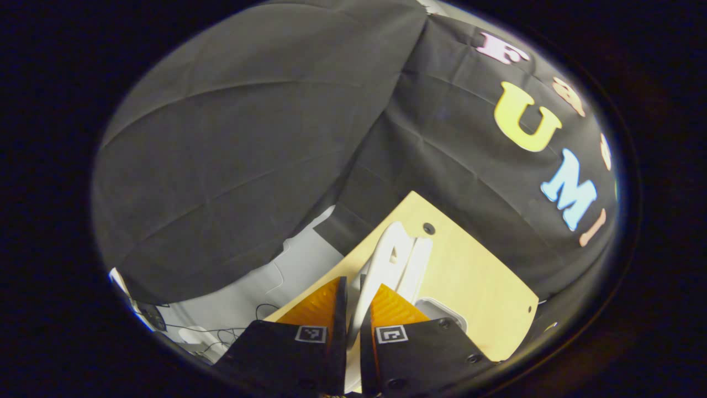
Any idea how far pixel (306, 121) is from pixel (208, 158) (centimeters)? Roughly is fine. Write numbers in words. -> Forty centimetres
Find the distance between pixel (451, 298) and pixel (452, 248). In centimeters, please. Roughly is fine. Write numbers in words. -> Twenty-four centimetres
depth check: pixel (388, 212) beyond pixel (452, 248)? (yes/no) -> Yes
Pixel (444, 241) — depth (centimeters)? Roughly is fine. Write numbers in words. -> Sixty-two centimetres
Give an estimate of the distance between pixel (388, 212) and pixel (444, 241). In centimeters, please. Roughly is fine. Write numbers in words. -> Fifty-six centimetres
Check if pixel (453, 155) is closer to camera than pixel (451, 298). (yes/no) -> No
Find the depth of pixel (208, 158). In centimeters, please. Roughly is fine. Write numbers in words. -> Thirty-nine centimetres
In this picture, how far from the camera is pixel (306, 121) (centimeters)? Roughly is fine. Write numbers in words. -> Sixty-one centimetres
